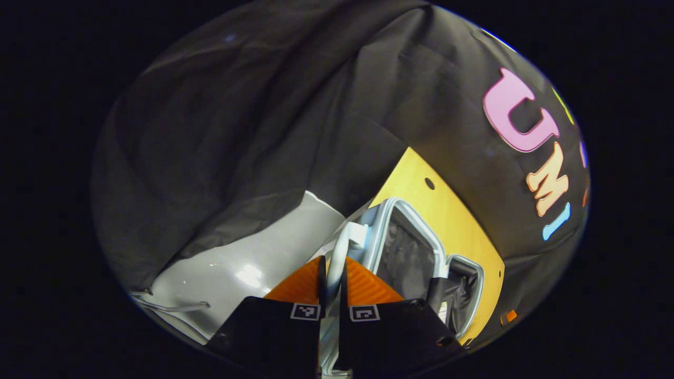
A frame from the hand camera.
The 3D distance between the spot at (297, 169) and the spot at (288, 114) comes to 33 cm.
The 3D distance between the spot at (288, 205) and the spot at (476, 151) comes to 95 cm.
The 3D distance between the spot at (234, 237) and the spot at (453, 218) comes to 101 cm.
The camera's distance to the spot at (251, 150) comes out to 46 cm.
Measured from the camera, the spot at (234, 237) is 74 cm away.
